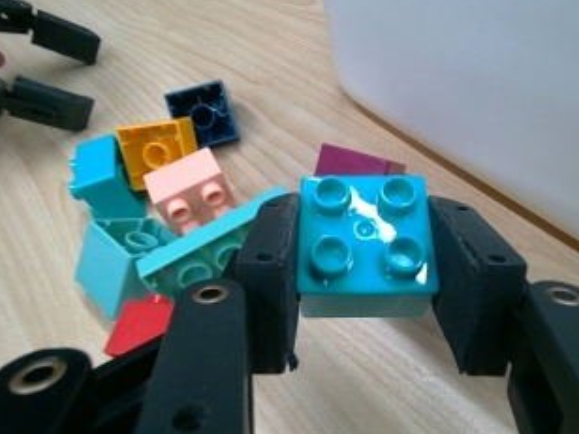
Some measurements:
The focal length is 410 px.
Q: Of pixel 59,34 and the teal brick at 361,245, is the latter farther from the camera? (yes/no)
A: No.
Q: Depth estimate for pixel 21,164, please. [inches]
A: About 10.3 inches.
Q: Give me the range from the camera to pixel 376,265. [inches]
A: About 3.8 inches.
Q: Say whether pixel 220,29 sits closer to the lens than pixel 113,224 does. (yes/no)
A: No.
